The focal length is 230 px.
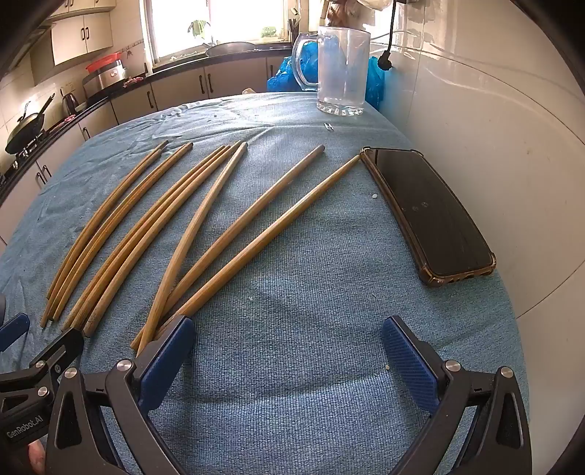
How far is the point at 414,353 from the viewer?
74 mm

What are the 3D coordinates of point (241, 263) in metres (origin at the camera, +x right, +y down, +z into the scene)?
(-0.028, 0.007, 0.135)

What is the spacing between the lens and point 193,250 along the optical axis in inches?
5.67

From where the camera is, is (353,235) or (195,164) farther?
(195,164)

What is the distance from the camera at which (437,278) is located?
0.120 meters

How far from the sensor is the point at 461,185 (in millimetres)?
280

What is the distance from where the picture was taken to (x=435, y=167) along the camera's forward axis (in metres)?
0.341

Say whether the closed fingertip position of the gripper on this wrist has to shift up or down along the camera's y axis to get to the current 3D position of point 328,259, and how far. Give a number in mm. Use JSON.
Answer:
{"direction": "up", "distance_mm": 32}

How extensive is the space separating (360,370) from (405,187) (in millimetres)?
154

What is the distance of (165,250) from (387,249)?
156mm

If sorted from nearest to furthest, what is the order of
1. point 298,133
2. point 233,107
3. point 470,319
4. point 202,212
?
1. point 470,319
2. point 202,212
3. point 298,133
4. point 233,107

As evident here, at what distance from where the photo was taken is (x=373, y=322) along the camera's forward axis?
114 mm

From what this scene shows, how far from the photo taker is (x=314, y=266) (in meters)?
0.136

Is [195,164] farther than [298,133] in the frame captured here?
No

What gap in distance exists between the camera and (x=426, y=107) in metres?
0.313

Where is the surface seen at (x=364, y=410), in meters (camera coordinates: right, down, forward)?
(0.037, 0.077, 0.085)

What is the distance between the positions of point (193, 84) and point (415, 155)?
139.1cm

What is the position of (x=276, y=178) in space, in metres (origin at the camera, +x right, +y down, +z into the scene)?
(-0.010, -0.065, 0.190)

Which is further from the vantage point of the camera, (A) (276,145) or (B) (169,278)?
(A) (276,145)

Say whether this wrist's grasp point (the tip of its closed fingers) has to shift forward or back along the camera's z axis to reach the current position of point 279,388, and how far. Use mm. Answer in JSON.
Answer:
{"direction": "back", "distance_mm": 35}

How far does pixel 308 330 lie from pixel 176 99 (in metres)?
1.540

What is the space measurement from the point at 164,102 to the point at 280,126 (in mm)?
1359

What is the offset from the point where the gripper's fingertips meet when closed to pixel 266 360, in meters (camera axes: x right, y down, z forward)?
(-0.012, 0.018, -0.026)

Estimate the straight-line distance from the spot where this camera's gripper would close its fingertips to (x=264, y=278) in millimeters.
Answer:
26

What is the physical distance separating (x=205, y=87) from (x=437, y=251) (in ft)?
4.783

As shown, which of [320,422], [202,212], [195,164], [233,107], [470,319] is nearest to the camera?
[320,422]

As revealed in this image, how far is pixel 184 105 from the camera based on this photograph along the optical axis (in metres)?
0.363
